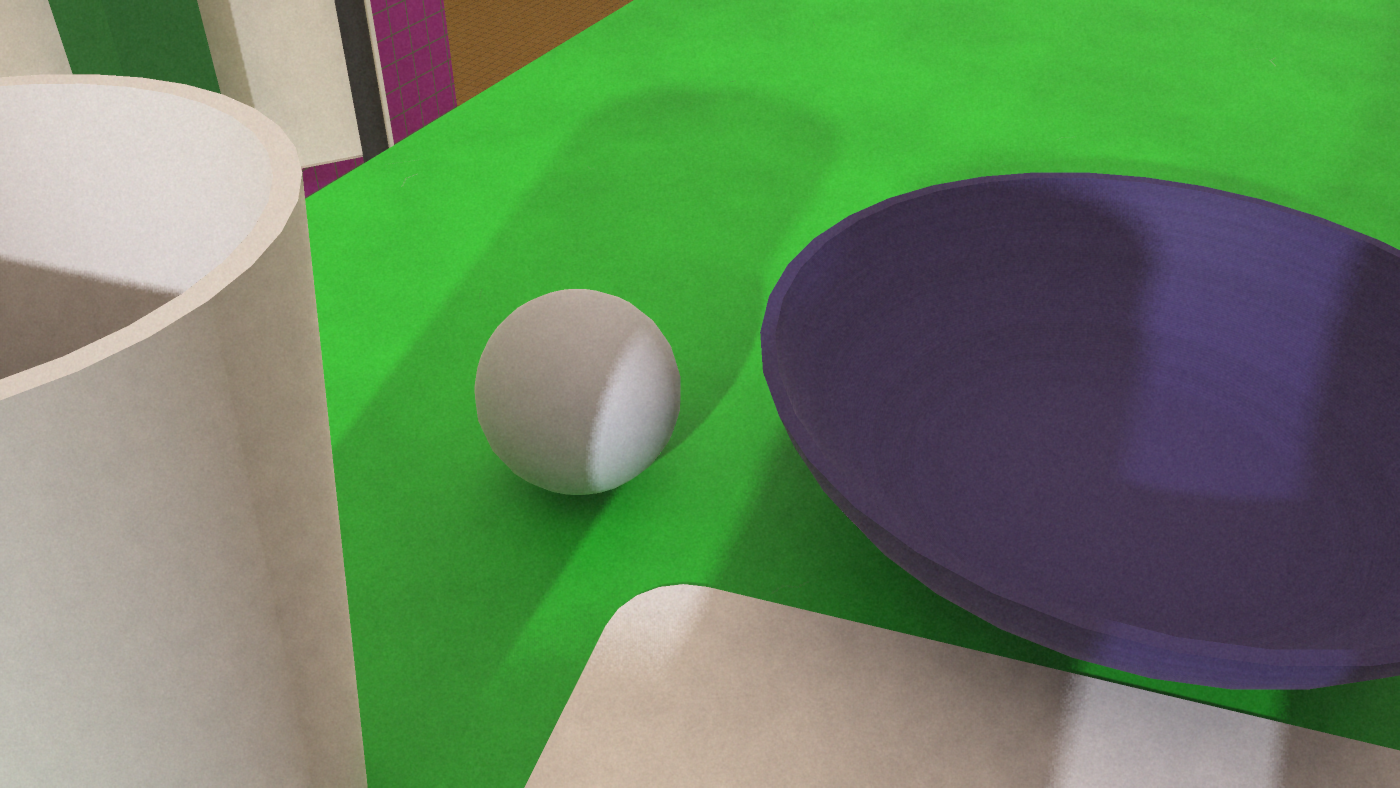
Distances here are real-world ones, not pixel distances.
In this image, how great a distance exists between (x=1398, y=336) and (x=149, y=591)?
25.0 cm

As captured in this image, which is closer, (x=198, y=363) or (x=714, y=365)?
(x=198, y=363)

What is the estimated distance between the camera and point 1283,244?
0.898 feet

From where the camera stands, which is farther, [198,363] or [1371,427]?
[1371,427]

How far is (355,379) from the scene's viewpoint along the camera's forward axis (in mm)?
285

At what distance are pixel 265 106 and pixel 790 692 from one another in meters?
1.109

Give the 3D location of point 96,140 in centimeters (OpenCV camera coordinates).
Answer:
(-7.7, -3.2, 14.9)

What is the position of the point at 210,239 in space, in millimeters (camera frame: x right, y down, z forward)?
(-63, -20, 152)

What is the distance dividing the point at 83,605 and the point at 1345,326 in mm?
256

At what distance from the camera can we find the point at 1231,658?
0.168 m

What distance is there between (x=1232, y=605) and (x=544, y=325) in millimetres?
141

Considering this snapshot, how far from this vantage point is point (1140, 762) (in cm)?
19.9

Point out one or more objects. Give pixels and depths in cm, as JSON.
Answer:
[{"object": "ball", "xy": [577, 391], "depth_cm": 22.5}]

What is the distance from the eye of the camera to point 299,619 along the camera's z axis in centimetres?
14.0

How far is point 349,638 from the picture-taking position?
6.49 inches

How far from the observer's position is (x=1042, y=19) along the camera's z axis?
1.589ft

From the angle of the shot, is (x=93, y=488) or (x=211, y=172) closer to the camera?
(x=93, y=488)

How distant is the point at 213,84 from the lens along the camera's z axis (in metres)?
1.072
